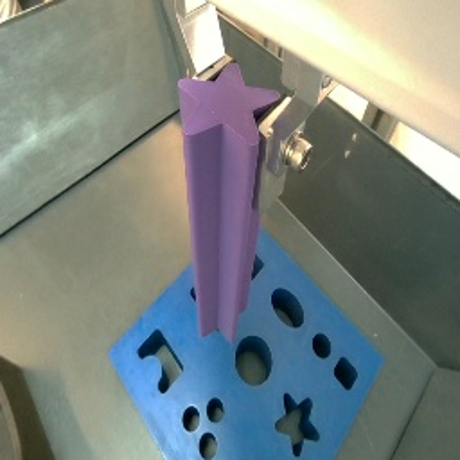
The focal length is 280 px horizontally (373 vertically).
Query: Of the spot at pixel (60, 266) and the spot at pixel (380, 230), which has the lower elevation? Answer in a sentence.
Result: The spot at pixel (60, 266) is lower.
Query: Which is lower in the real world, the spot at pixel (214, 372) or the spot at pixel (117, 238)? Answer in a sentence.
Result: The spot at pixel (117, 238) is lower.
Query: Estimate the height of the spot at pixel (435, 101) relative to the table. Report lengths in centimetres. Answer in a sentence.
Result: It's 34.1 centimetres up.
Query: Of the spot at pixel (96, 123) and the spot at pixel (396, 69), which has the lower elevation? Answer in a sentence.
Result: The spot at pixel (96, 123) is lower.
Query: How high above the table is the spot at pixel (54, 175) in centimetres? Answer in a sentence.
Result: Its height is 2.8 centimetres.
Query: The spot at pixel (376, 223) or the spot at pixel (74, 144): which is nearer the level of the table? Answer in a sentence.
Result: The spot at pixel (74, 144) is lower.
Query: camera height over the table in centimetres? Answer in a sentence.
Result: It's 37.9 centimetres up.
